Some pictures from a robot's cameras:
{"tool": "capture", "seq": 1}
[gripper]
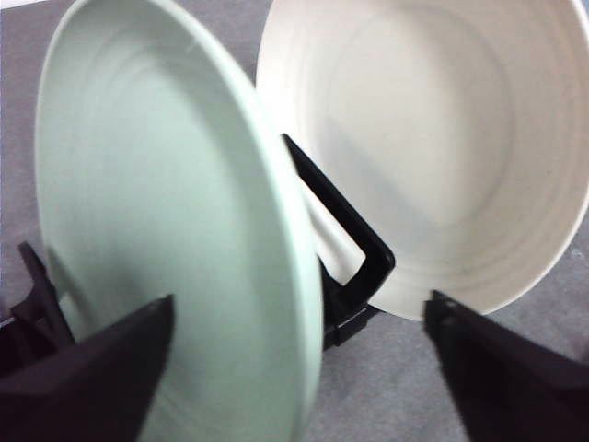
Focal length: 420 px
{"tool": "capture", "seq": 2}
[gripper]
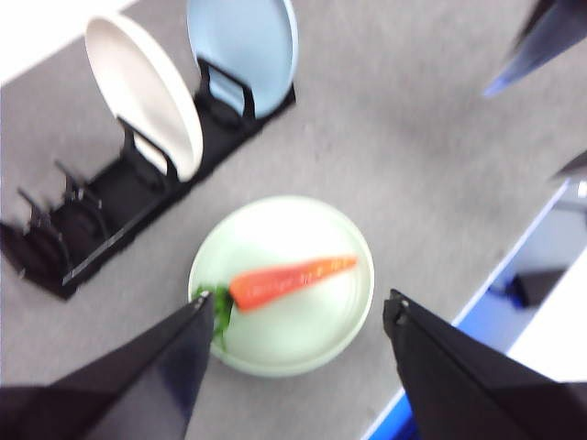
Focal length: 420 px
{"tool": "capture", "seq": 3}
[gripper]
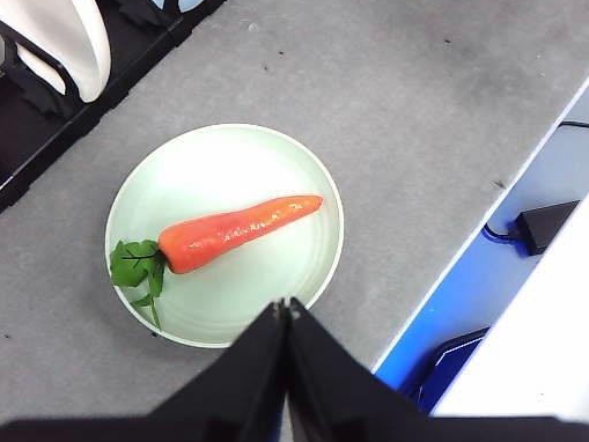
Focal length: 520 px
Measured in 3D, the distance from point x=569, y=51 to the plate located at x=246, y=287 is 38.8 centimetres.
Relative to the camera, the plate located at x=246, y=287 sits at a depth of 44.1 centimetres.
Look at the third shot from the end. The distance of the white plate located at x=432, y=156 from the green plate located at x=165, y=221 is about 13.6 centimetres.
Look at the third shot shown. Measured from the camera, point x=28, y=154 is 49.5 centimetres away.
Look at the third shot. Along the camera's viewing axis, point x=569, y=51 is 51.7 centimetres out.
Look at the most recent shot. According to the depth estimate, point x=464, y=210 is 45.9 centimetres from the camera.
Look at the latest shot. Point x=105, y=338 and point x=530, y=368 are 33.2 centimetres apart.
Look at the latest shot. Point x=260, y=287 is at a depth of 44.0 centimetres.
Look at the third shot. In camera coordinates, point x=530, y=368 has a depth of 39.2 centimetres.
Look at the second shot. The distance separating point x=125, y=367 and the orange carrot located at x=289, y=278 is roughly 36.9 centimetres.
